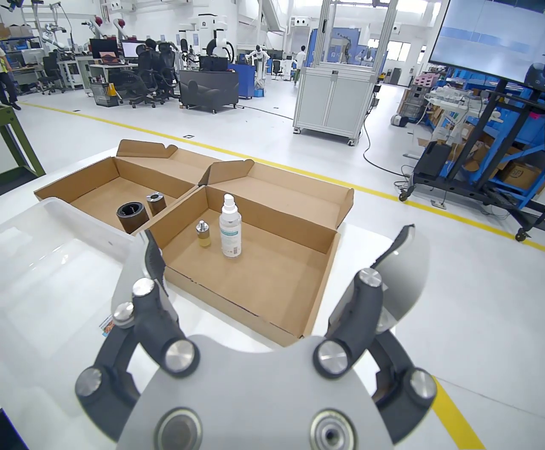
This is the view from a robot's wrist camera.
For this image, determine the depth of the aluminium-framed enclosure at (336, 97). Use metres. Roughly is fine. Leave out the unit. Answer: 2.3
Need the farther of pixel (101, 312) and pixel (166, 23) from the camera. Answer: pixel (166, 23)
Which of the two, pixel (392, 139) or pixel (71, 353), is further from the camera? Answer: pixel (392, 139)
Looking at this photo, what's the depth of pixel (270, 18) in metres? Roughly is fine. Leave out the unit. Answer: 3.2
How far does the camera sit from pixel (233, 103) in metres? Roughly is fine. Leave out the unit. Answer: 3.5
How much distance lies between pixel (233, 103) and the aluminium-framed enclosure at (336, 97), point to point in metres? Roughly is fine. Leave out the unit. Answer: 1.9
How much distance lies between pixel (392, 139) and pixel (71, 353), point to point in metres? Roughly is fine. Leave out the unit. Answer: 3.5
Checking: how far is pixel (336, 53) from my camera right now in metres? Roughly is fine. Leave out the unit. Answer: 2.3
